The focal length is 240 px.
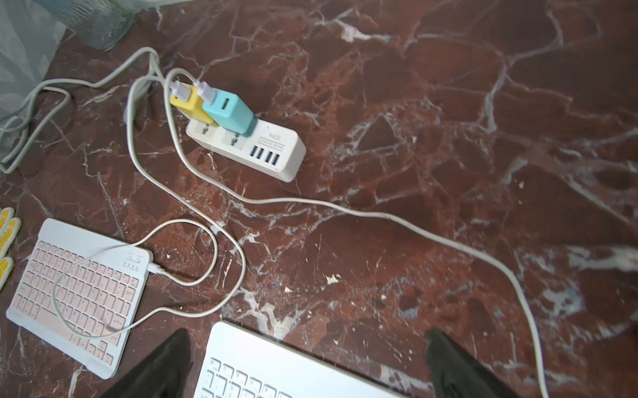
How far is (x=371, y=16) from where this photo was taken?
1.046 feet

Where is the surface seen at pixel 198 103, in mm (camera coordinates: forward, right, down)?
(257, -134, -98)

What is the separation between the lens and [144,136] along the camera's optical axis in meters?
0.367

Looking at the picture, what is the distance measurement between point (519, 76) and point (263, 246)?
0.318m

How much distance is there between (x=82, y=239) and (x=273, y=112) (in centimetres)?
33.9

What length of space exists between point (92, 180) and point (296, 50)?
1.255 ft

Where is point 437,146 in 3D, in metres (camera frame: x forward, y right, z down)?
(0.256, 0.123, -0.051)

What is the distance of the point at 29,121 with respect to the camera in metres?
0.456

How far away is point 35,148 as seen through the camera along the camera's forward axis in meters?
0.433

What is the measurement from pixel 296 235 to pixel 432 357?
190mm

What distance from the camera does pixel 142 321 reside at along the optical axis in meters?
0.281

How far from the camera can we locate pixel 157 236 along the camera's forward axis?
31.2cm

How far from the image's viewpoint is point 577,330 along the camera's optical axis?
0.638 feet

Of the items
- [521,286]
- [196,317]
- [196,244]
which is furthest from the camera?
[196,244]

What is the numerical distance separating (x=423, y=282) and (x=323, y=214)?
0.117 m

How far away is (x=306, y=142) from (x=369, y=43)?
14.4cm

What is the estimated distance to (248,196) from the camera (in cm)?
29.4

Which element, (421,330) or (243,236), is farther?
(243,236)

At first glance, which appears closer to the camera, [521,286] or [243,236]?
[521,286]

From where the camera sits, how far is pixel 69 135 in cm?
41.7

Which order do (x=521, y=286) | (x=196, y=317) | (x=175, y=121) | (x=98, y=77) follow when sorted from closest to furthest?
(x=521, y=286)
(x=196, y=317)
(x=175, y=121)
(x=98, y=77)

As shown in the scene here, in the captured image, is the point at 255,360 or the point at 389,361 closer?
the point at 389,361

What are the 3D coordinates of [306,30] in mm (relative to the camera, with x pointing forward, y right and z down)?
(340, -19, -223)
